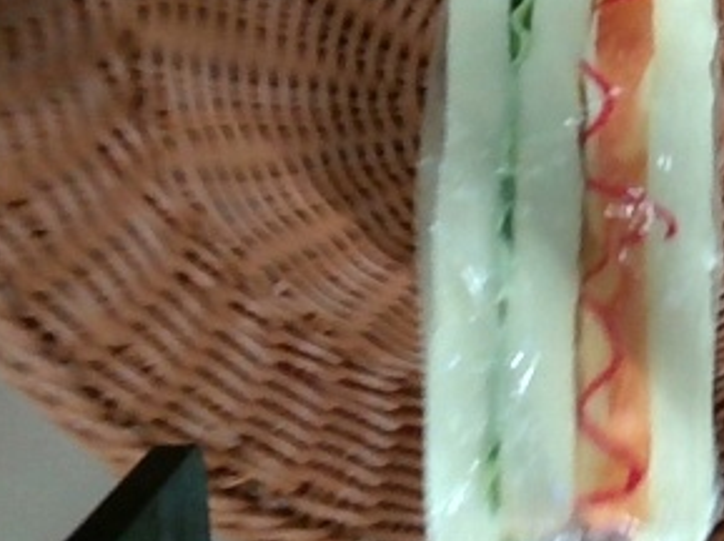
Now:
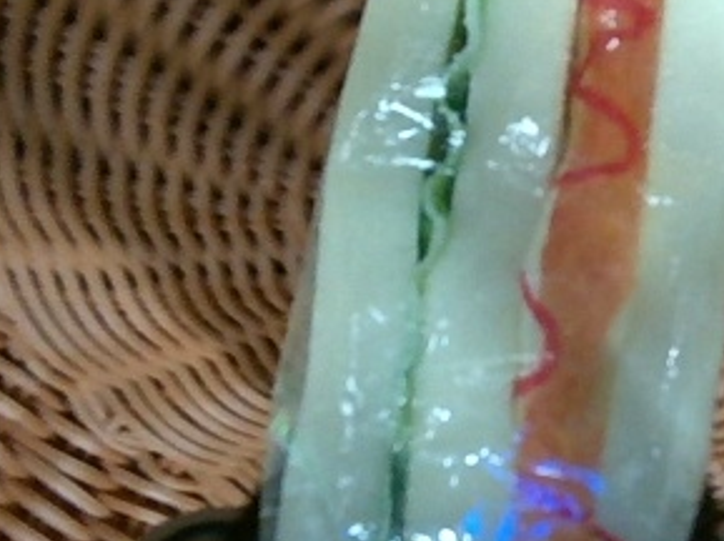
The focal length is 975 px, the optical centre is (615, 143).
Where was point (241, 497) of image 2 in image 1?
[373, 348]
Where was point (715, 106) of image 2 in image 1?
out of view
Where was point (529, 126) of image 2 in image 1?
out of view
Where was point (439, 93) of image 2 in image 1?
out of view
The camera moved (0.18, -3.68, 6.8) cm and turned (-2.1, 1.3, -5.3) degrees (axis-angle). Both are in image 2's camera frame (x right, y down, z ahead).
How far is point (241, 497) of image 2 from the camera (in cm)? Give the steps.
Same point in image 1: (373, 348)
Lens distortion: small
With the camera's turn undone = (373, 348) rotated by (2.1, -1.3, 5.3) degrees = (335, 288)
Parallax in y = 288 - 497 = -209 px
Pixels from centre = 288 - 143 = 145 px
Depth = (focal length * move down - pixels from centre * move ahead) / parallax = (975 * (-3.68) - 145 * 6.8) / (-209) = (-3588 - 986) / (-209) = -4574 / (-209) = 21.9 cm
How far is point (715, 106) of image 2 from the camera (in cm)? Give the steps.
Same point in image 1: out of view, so can't triangulate
Depth by eye: about 11.6 cm
